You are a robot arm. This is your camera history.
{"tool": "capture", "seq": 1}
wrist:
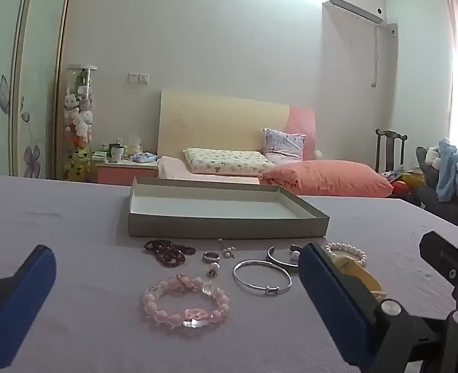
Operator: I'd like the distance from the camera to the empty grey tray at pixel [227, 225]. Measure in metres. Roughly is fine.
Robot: 0.4 m
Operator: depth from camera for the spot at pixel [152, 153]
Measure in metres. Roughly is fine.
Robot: 2.3 m
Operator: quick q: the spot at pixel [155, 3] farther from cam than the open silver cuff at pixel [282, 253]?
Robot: Yes
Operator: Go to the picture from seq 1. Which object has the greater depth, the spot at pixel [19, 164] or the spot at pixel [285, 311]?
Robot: The spot at pixel [19, 164]
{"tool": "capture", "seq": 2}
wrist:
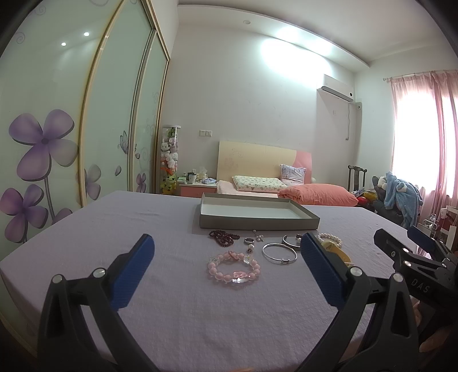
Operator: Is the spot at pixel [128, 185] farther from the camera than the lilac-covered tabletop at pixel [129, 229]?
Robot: Yes
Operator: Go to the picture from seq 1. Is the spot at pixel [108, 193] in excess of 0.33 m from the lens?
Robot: Yes
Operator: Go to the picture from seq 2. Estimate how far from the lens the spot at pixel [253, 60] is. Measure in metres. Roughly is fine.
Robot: 2.2 m
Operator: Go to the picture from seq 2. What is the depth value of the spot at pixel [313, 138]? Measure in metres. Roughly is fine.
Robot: 2.6 m
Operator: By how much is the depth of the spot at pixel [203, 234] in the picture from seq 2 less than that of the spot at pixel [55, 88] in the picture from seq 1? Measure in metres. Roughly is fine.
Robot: 1.6 m
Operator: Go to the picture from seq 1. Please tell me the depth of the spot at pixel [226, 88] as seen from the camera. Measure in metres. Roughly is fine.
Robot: 2.5 m
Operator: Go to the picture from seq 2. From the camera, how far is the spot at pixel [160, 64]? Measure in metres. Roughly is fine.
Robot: 1.7 m
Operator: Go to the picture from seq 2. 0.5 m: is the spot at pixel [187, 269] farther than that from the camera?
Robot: No
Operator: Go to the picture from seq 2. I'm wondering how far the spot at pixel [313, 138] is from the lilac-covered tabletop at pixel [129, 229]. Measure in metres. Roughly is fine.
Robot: 2.9 m
